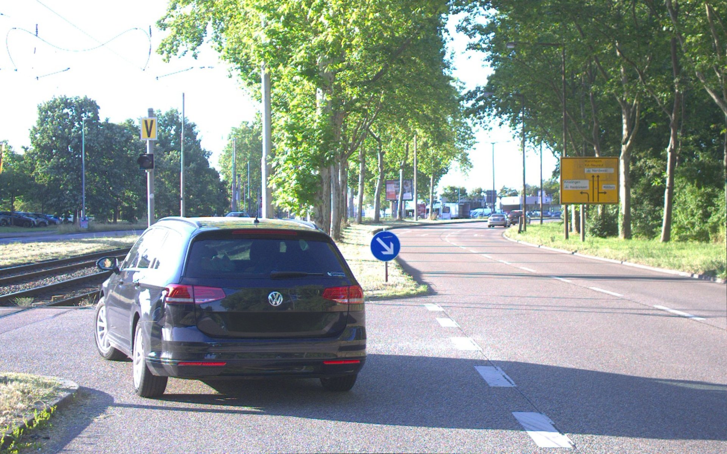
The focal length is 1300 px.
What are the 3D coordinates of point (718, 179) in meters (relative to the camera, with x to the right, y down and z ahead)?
(19.11, -2.26, 69.29)

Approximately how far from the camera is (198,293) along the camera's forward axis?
9.39 m

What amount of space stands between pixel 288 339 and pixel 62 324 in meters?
8.62

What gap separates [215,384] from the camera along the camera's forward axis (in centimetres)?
933

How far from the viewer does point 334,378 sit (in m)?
9.59

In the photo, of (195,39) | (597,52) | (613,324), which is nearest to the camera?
(613,324)

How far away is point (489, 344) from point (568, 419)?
5618mm

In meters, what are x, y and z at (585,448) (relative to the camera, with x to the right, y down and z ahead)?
(1.48, 1.48, 8.53)

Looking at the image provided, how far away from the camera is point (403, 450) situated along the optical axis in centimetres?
833

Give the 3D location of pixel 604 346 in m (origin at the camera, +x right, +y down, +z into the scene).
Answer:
(2.87, 1.46, 15.27)

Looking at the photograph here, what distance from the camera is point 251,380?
9.38m

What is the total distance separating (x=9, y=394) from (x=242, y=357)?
1.81 m

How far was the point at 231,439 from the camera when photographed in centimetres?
911

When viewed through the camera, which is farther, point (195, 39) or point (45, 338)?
point (195, 39)

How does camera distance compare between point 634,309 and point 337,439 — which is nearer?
point 337,439

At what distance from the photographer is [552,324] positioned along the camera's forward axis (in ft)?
60.3

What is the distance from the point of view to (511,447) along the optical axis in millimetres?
8543

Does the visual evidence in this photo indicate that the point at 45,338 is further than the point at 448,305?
No

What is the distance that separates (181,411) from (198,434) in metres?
0.77

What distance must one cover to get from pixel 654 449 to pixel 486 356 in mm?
5531

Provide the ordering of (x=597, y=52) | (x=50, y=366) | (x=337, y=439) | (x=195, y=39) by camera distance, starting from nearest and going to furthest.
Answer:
(x=337, y=439), (x=50, y=366), (x=195, y=39), (x=597, y=52)

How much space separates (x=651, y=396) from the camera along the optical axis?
1106 centimetres

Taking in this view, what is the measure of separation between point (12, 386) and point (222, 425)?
1965 millimetres
